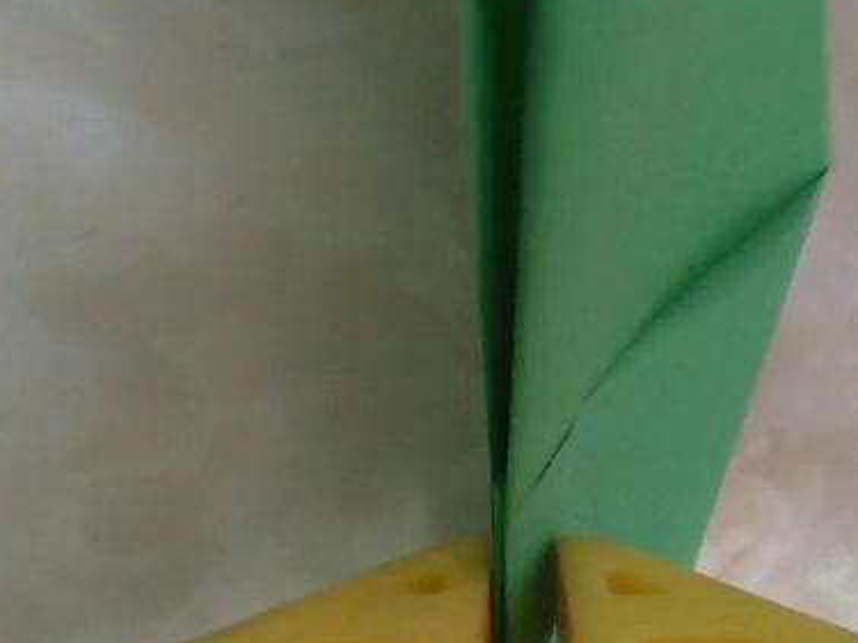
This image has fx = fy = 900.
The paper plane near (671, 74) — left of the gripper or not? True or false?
False

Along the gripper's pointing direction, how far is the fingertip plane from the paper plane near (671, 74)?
About 5.6 centimetres

